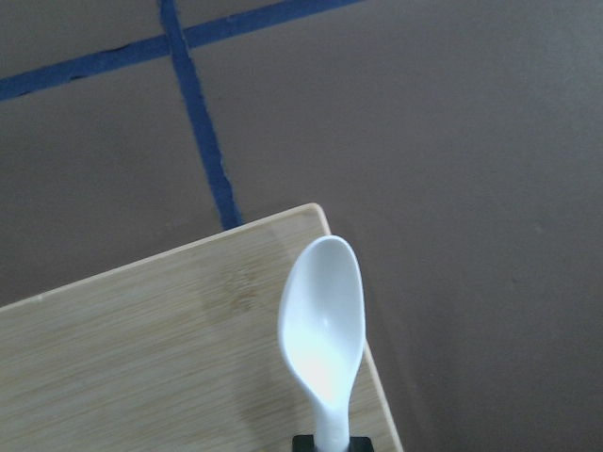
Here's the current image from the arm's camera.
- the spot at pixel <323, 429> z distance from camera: 0.14 metres.
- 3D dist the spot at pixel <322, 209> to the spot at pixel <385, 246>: 0.03 metres.
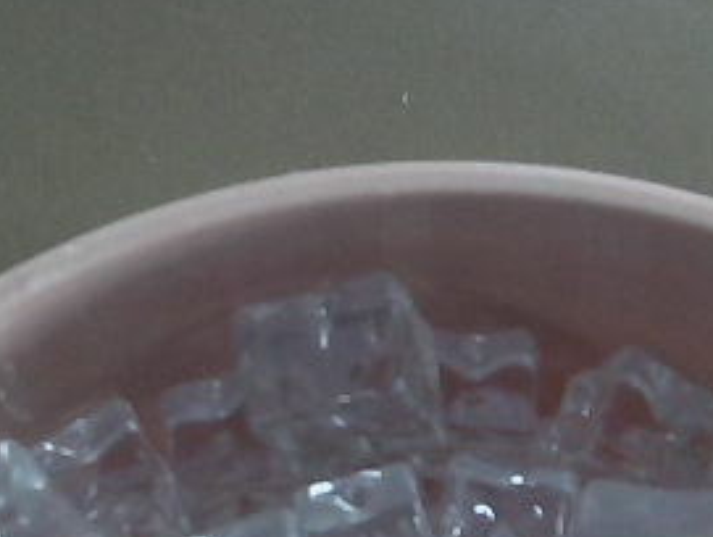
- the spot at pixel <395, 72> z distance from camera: 0.24 metres.
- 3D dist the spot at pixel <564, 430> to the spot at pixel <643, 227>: 0.05 metres.
